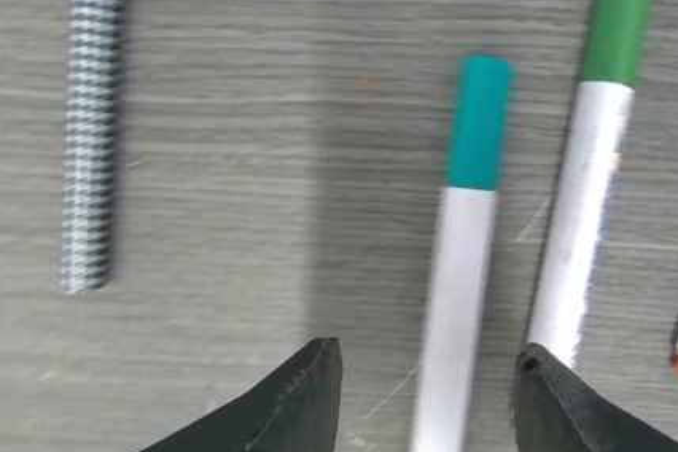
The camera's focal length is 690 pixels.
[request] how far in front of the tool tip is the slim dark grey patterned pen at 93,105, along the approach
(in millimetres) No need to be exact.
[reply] around 50 mm
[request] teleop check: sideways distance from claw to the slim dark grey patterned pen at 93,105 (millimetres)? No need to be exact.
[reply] left by 77 mm
